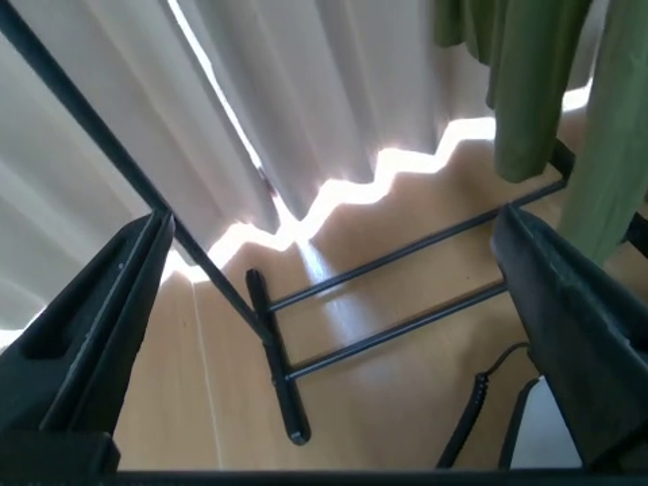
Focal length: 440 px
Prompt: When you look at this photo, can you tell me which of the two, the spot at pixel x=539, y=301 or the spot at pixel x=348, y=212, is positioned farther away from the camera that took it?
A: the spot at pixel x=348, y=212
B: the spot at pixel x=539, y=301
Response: A

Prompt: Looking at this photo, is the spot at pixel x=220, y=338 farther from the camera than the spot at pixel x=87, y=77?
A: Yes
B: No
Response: A

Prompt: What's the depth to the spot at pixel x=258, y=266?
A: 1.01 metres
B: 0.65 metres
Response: A

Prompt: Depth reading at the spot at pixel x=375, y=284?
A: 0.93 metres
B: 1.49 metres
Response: A

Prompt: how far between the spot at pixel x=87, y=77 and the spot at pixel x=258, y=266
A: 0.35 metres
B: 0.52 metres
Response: B

